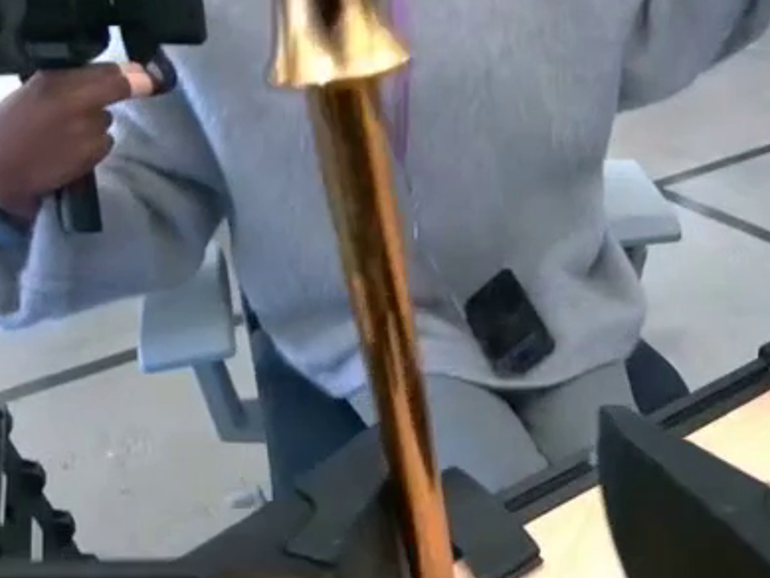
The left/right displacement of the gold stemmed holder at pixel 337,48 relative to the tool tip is 20 millimeters to the left.
